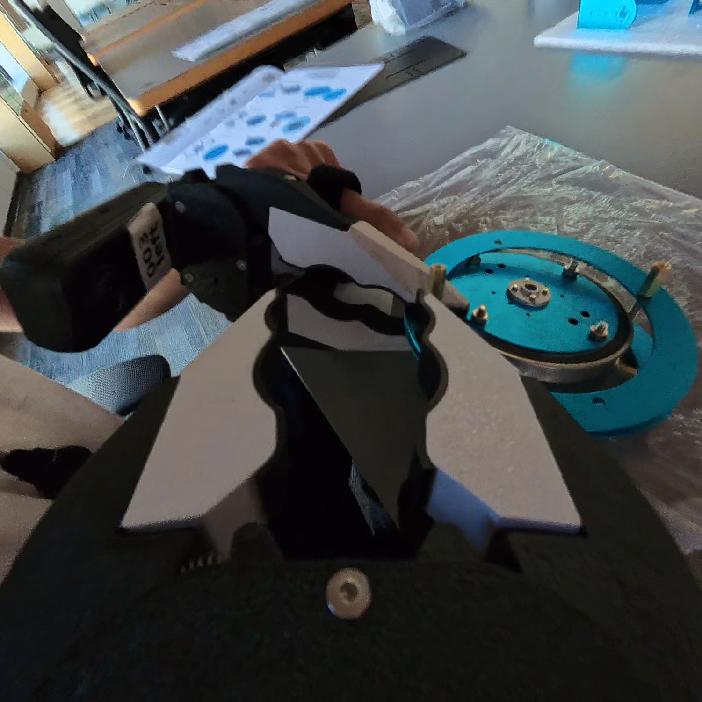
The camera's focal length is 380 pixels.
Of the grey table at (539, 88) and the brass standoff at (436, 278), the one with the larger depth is the grey table.
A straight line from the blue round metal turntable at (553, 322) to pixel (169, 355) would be 154.6 centimetres long.
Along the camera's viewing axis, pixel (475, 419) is 8.1 centimetres out.
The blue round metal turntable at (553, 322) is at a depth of 16.9 centimetres.
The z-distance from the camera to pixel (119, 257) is 16.5 centimetres.
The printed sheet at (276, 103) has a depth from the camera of 55.4 centimetres.
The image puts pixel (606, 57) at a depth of 35.7 centimetres.
